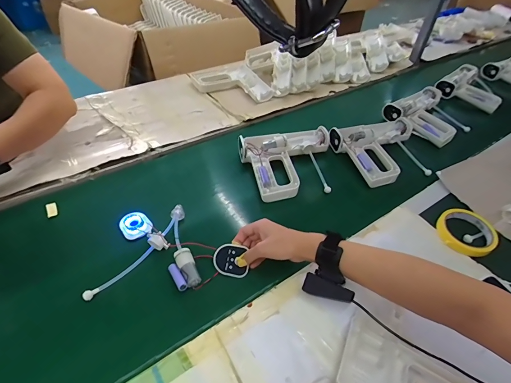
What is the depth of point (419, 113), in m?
0.820
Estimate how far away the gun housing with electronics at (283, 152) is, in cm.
67.7
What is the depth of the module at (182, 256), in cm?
51.5
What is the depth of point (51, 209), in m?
0.567
